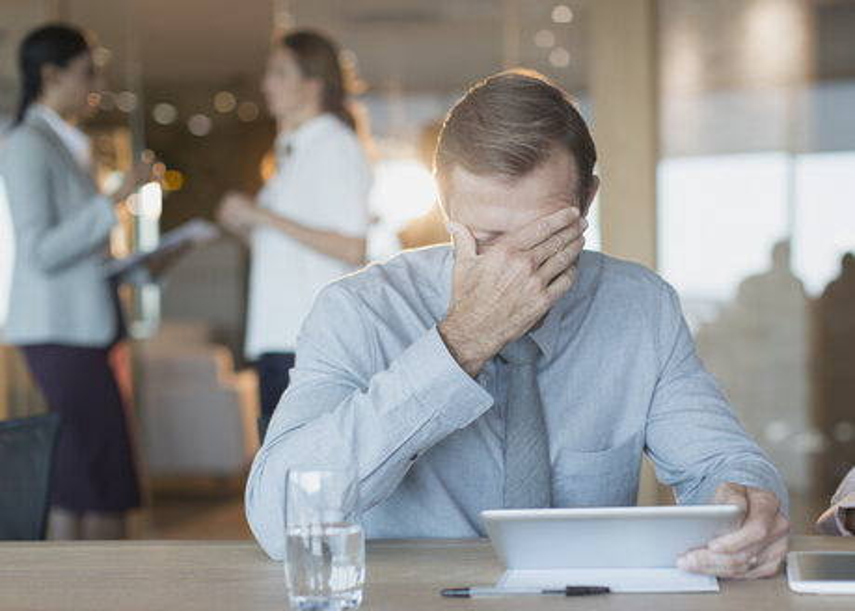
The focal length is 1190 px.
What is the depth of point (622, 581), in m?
1.223
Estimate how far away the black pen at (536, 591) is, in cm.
117.1
